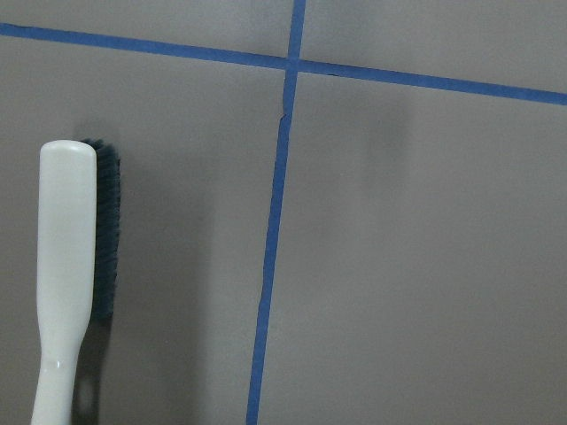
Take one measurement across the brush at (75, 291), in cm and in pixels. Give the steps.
True span: about 18.7 cm
Opposite edges: (72, 392), (81, 141)
Span in pixels = sqrt((81 - 72)^2 + (392 - 141)^2) = 251 px
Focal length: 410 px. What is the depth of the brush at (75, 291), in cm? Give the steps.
Distance from the camera = focal length * true span / span in pixels = 410 * 18.7 / 251 = 30.5 cm
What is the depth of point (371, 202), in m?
0.356
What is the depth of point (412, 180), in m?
0.356
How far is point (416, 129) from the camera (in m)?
0.354
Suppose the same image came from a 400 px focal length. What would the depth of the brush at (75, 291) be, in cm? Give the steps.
Distance from the camera = focal length * true span / span in pixels = 400 * 18.7 / 251 = 29.8 cm
